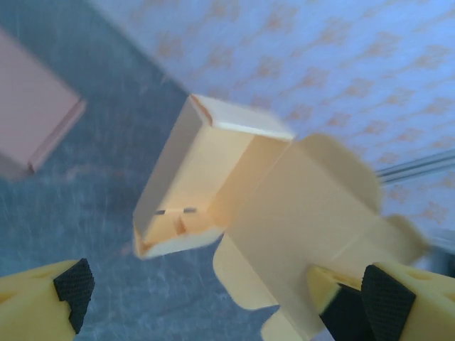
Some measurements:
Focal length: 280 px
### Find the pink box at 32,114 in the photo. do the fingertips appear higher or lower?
The fingertips are lower in the photo.

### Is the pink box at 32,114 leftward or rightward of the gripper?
Left, I think.

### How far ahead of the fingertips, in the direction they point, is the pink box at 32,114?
Approx. 19.0 cm.

